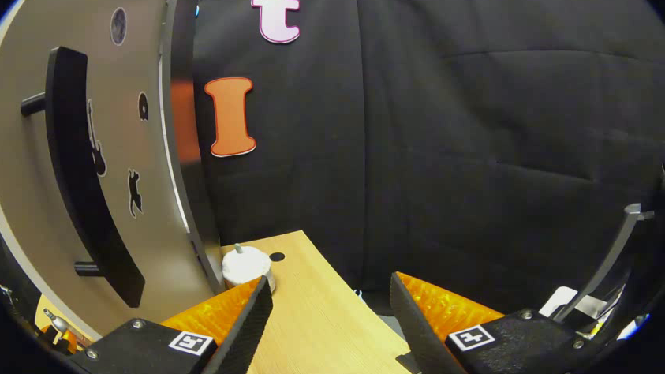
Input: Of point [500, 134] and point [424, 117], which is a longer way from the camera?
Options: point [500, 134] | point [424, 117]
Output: point [424, 117]
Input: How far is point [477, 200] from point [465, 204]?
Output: 18 mm
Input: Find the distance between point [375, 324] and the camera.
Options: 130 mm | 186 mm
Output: 186 mm
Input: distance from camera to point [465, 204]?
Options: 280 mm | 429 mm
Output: 280 mm
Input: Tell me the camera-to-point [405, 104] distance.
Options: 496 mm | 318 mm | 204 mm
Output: 318 mm
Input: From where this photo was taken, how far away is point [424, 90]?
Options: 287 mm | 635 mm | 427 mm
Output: 287 mm
